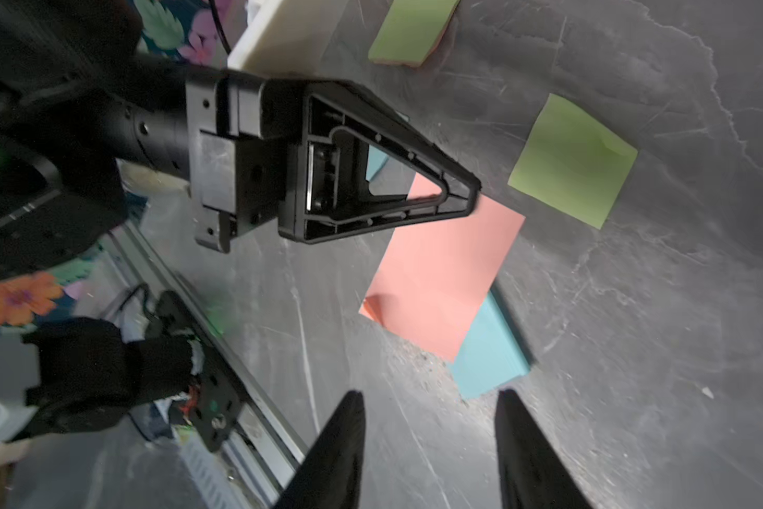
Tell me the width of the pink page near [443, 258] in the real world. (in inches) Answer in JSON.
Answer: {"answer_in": 2.0}
